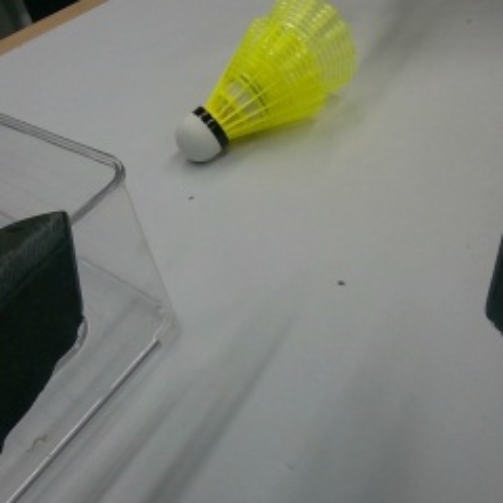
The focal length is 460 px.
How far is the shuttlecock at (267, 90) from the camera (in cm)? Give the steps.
Actual size ≈ 4.9 cm
Opposite edges: (234, 57), (296, 119)
Size in pixels = √((296 - 234)² + (119 - 57)²) = 88 px
Depth = focal length · actual size / size in pixels = 460 · 4.9 / 88 = 25.6 cm
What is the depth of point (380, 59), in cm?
33.0
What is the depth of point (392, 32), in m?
0.361
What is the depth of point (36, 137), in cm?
15.2
